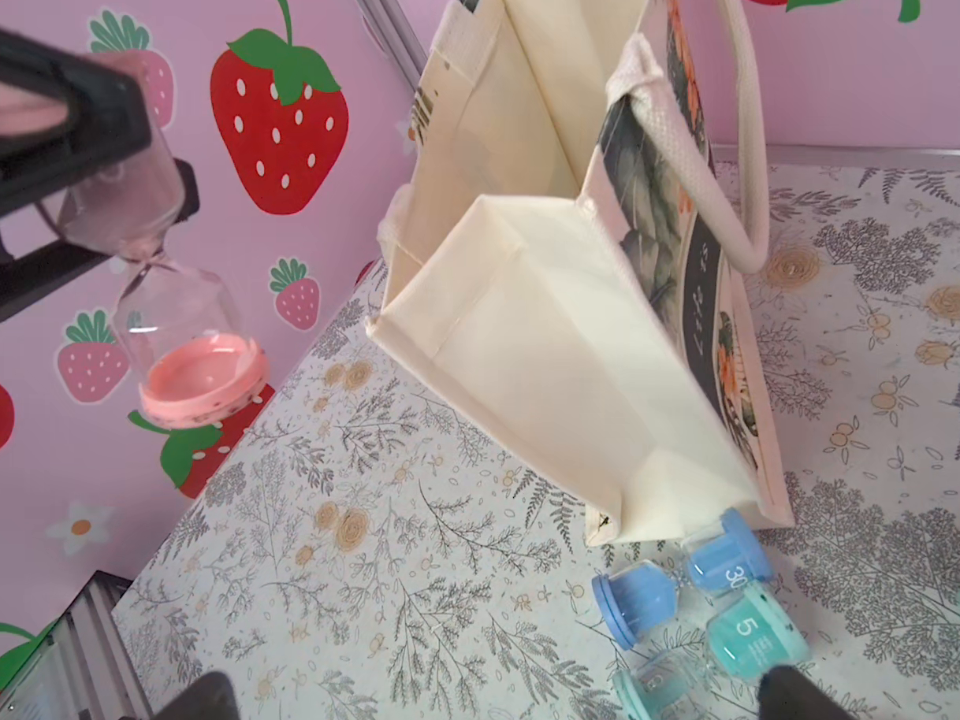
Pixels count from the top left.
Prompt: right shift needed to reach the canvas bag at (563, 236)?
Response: yep

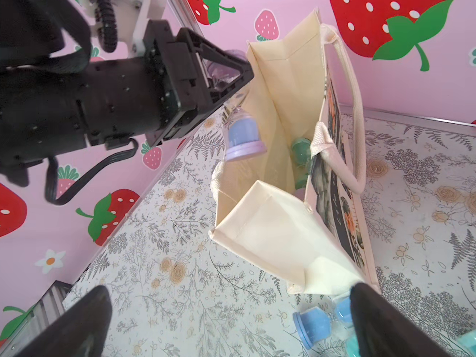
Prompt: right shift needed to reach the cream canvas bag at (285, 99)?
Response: yep

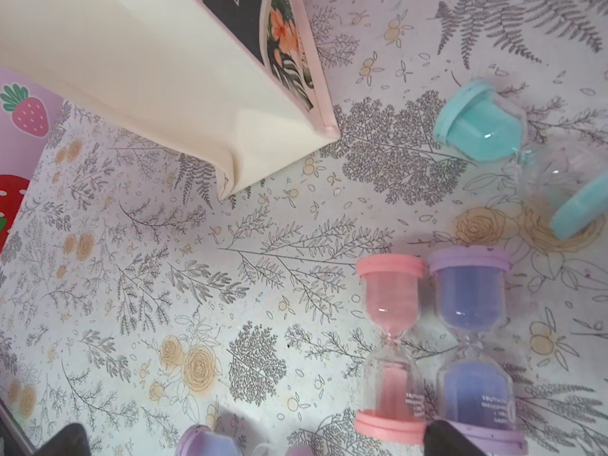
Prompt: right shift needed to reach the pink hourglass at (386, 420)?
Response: yep

